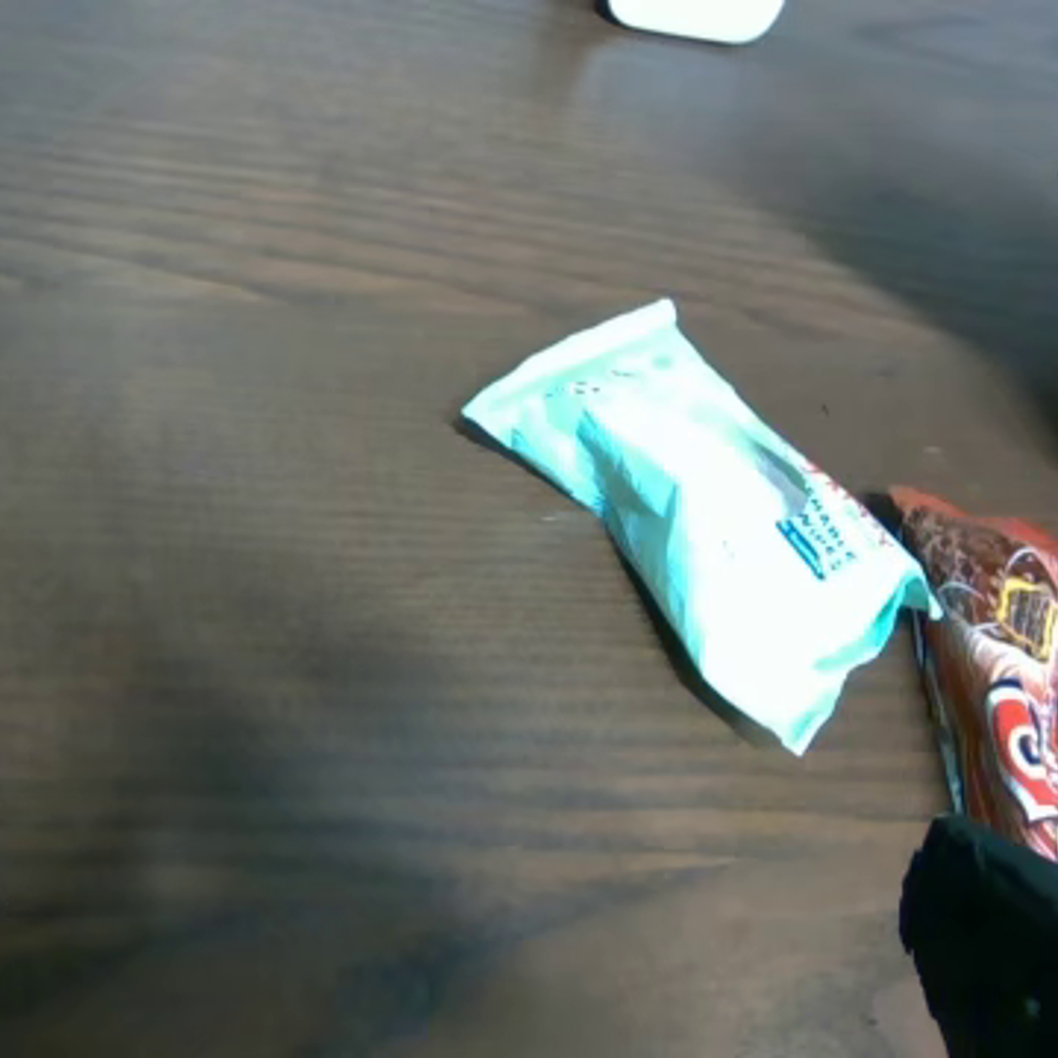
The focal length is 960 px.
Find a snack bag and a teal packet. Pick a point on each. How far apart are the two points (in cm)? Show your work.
Snack bag: pixel (994, 556), depth ≈ 25.4 cm
Teal packet: pixel (786, 577), depth ≈ 22.9 cm
Gap across the image ≈ 6.6 cm
Depth gap = 25.4 − 22.9 = 2.5 cm
Straight-line distance = √(gap across the image² + depth gap²) = √(6.6² + 2.5²) = 7.1 cm
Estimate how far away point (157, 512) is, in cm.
24.1
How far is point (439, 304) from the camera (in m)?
0.309
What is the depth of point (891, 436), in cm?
31.6
